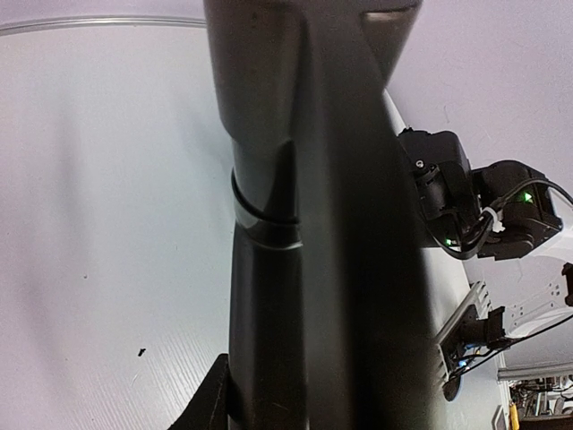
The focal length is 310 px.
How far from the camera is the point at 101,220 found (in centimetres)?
29.5

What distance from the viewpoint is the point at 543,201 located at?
204 millimetres

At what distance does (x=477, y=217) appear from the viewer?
0.734 feet

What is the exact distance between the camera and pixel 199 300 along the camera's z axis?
1.072 feet

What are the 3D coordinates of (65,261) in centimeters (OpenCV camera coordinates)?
(-22.1, 5.3, 26.0)

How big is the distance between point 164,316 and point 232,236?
0.423 ft

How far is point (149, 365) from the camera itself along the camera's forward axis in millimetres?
272

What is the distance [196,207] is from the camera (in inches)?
14.30

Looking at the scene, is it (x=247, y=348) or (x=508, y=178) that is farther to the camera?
(x=508, y=178)

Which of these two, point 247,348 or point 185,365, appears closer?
point 247,348

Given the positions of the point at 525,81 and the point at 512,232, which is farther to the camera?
the point at 525,81

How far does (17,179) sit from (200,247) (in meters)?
0.235

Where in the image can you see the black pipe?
[313, 224]

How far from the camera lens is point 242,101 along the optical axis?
52mm

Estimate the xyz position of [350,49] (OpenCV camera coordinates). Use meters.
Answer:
(0.011, -0.024, 0.041)

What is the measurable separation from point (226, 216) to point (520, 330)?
579 millimetres

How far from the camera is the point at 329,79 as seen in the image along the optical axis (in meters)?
0.042

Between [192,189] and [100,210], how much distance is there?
0.117 metres
